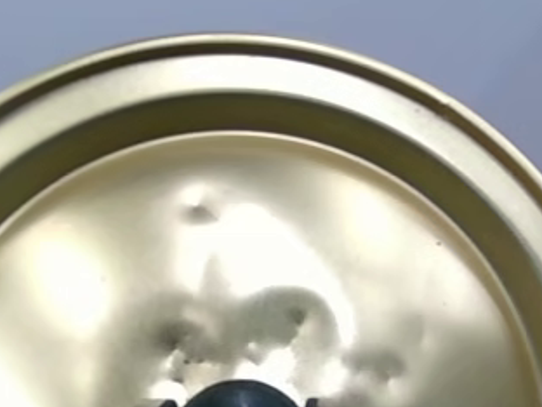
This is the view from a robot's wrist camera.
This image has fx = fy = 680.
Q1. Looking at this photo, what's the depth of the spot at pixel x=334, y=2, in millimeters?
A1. 430mm.

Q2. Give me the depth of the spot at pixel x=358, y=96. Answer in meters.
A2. 0.15m.

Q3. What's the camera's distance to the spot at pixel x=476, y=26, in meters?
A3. 0.47m.

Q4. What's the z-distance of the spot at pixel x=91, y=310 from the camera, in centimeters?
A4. 14cm.

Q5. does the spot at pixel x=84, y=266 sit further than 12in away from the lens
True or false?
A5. False.

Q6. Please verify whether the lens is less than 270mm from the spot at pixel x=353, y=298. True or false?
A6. True.

